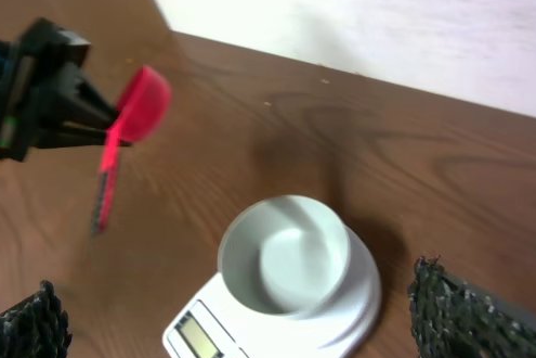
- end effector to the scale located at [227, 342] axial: 177 mm
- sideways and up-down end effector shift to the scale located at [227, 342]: right by 1 mm, down by 215 mm
